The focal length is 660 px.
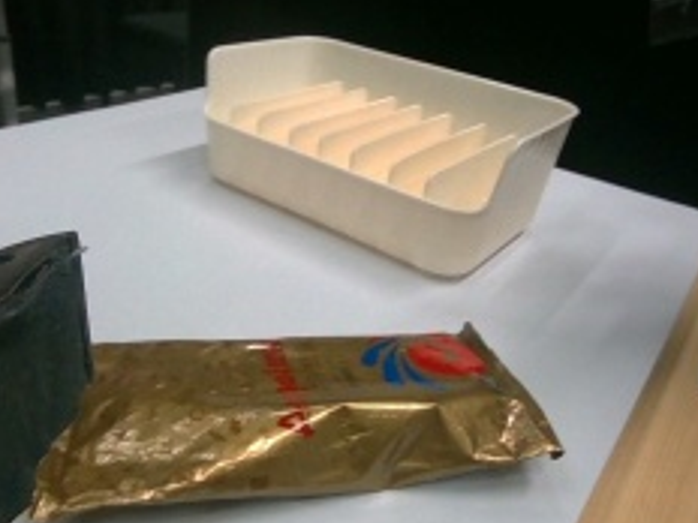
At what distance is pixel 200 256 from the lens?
0.388 m

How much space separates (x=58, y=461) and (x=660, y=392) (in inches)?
11.91

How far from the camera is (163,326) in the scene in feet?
1.062

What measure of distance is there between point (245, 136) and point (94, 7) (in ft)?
8.073

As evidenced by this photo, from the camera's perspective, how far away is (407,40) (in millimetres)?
1182

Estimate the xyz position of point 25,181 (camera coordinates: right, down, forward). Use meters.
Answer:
(-0.225, -0.056, 0.447)

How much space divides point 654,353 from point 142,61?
2.782 meters

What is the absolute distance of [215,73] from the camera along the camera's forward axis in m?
0.466

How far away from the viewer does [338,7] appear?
1.318 meters

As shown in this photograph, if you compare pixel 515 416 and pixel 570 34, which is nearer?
pixel 515 416

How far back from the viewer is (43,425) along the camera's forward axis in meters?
0.076

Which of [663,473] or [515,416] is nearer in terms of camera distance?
[515,416]

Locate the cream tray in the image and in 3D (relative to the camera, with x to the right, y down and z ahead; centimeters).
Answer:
(392, 142), at (2.9, -7.9, 43.0)

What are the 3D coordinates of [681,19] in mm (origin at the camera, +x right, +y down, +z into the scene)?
(165, -120, 321)

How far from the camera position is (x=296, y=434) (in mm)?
236

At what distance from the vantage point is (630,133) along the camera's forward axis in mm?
880

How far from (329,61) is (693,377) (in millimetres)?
352

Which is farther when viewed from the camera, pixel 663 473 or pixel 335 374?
pixel 663 473
